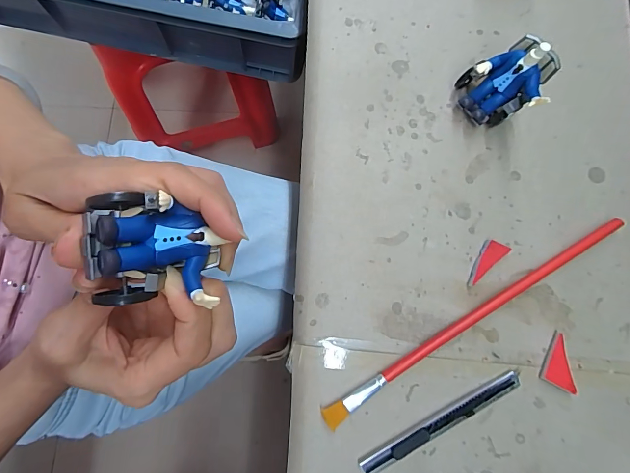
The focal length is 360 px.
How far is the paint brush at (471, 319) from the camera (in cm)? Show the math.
Opposite edges: (324, 422), (614, 218)
Real size across the line of sight ≈ 25.5 cm
Size in the image = √((614 - 324)² + (422 - 218)²) = 355 px
Distance from the camera = focal length × real size / size in the image = 360 × 25.5 / 355 = 25.9 cm
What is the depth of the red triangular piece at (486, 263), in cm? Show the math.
Opposite edges: (467, 285), (508, 246)
Real size across the line of sight ≈ 4.2 cm
Size in the image = √((508 - 467)² + (285 - 246)²) = 57 px
Distance from the camera = focal length × real size / size in the image = 360 × 4.2 / 57 = 26.5 cm
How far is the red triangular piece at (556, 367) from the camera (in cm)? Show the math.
Opposite edges: (556, 332), (571, 394)
Real size across the line of sight ≈ 4.5 cm
Size in the image = √((571 - 556)² + (394 - 332)²) = 64 px
Distance from the camera = focal length × real size / size in the image = 360 × 4.5 / 64 = 25.3 cm
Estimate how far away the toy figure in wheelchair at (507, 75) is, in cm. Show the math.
Opposite edges: (460, 109), (557, 55)
Real size across the line of sight ≈ 8.4 cm
Size in the image = √((557 - 460)² + (109 - 55)²) = 111 px
Distance from the camera = focal length × real size / size in the image = 360 × 8.4 / 111 = 27.2 cm
